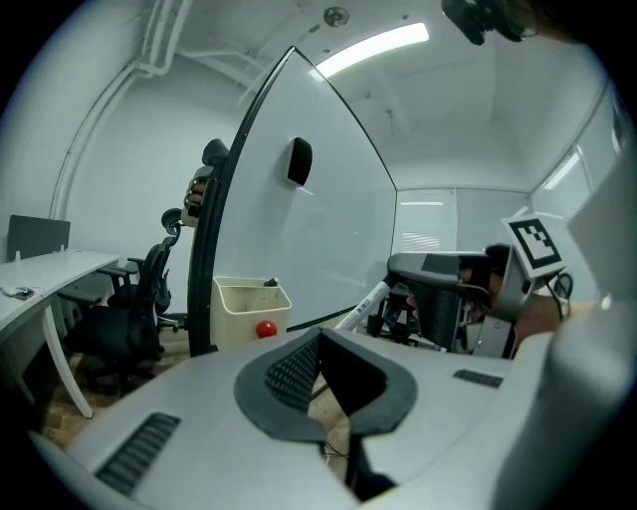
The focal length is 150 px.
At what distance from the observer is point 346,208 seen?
1.798ft

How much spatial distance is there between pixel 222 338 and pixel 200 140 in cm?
230.4

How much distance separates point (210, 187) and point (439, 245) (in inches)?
98.55

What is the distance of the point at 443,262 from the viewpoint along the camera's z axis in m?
0.121

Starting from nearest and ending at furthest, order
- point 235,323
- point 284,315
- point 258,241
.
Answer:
1. point 235,323
2. point 284,315
3. point 258,241

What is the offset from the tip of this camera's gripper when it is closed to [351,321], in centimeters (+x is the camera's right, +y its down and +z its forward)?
(2.9, 2.0, 4.5)

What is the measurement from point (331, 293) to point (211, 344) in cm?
39.9

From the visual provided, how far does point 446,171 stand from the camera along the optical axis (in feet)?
5.847

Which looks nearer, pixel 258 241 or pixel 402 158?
pixel 258 241

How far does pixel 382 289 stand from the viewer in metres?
0.159

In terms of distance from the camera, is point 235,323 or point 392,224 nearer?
point 235,323

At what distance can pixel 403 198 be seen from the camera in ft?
7.325

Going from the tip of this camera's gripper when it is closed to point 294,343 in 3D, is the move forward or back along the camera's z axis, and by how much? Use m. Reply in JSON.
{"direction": "back", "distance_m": 0.029}

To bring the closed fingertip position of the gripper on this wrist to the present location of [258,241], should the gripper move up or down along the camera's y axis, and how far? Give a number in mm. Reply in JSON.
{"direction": "up", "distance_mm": 81}

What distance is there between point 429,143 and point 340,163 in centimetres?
290.9

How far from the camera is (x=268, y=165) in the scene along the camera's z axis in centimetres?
29.1

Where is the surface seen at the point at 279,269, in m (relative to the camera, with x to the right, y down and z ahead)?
(-0.092, 0.035, 0.350)

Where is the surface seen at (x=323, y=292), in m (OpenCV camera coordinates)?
(0.021, 0.128, 0.499)

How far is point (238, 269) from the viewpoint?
275 millimetres

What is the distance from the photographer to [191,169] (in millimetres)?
1325

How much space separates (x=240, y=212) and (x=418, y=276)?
300 mm

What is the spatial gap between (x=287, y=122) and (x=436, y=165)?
2.827 m

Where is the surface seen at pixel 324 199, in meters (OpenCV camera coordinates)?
(0.022, -0.169, 0.445)

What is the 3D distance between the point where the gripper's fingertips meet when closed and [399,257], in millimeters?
109

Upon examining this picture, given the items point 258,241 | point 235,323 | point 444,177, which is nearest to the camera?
point 235,323

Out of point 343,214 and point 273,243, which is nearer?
point 273,243

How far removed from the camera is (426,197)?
6.553ft
